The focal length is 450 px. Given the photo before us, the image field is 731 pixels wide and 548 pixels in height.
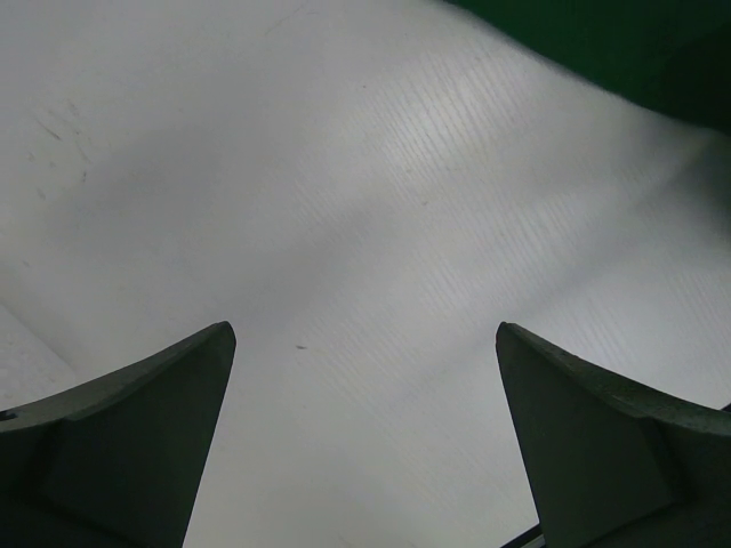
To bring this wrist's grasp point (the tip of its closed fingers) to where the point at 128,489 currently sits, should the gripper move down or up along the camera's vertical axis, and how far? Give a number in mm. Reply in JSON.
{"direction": "down", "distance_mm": 22}

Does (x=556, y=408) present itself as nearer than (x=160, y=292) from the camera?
Yes

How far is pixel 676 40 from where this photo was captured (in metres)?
0.273

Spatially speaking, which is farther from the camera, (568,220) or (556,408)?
(568,220)

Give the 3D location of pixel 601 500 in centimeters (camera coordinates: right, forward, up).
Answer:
(4.6, 8.3, -4.0)

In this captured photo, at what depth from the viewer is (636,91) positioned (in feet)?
0.928

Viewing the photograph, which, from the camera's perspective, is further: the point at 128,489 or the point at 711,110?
the point at 711,110

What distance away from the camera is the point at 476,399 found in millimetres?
351

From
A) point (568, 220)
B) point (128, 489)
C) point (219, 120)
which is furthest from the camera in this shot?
point (568, 220)

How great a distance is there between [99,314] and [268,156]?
157mm

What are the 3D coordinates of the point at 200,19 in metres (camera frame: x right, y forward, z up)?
(-0.087, 0.255, 0.153)

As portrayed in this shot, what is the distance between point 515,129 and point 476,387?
7.50 inches

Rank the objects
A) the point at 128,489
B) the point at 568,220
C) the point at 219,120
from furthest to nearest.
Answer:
the point at 568,220 → the point at 219,120 → the point at 128,489

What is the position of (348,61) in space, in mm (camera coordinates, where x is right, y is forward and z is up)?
(-3, 267, 136)

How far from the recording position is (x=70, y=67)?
0.848 feet

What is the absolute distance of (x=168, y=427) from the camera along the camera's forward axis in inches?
4.11

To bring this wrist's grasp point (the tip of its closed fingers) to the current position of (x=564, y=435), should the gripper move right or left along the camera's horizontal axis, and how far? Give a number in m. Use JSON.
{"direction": "right", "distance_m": 0.048}

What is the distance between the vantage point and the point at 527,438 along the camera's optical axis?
12.3 cm

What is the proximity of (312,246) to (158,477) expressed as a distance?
21.4 centimetres

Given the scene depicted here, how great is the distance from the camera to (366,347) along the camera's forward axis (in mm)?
329

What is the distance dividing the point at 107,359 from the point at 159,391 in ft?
0.837

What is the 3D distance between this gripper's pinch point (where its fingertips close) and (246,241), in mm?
171

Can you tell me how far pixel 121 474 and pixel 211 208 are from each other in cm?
22.6

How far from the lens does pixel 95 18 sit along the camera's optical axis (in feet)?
0.824

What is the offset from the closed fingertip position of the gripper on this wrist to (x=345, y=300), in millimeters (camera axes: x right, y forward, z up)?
(-5, 167, 8)

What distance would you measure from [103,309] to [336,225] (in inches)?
6.59

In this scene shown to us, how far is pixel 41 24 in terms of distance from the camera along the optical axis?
0.251 meters
